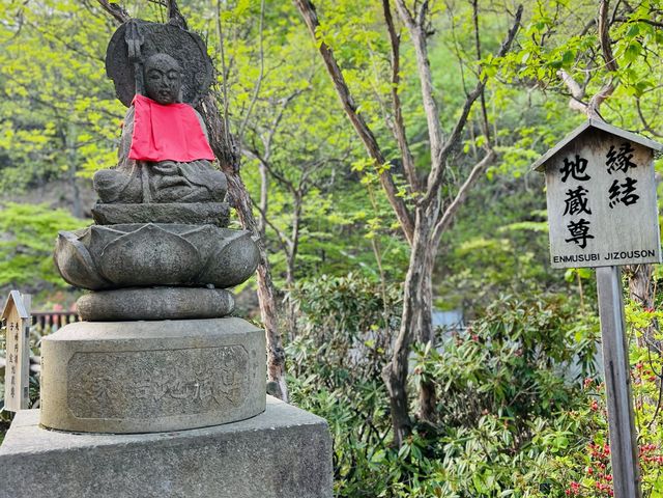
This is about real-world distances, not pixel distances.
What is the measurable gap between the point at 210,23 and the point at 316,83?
3.02 meters

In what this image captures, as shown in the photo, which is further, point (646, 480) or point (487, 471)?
point (487, 471)

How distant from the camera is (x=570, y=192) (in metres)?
3.33

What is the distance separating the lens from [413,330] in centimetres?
607

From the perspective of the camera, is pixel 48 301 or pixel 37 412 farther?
pixel 48 301

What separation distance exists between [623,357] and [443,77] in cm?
1328

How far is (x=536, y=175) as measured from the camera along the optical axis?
17484 millimetres

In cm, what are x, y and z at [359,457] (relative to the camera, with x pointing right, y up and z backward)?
(25, -184, -522)

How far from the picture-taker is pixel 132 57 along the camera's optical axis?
335cm

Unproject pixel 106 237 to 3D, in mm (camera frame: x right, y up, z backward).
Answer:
(-1108, 59, -2895)

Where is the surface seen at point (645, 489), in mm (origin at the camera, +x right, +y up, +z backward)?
(1931, -1473, -3615)

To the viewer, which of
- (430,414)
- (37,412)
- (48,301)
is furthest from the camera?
(48,301)

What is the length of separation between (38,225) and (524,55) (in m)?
13.3

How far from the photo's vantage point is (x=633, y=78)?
3.94 m

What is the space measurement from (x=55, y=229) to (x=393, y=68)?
11427 millimetres

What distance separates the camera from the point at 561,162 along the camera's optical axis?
338 cm

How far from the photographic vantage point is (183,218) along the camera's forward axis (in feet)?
10.3

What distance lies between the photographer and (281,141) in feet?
37.8

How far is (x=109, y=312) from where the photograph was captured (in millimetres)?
2965

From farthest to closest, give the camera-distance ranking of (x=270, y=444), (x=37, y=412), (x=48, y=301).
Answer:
1. (x=48, y=301)
2. (x=37, y=412)
3. (x=270, y=444)

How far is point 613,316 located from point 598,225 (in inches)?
19.4

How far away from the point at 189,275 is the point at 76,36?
29.3 ft

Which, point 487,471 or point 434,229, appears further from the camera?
point 434,229
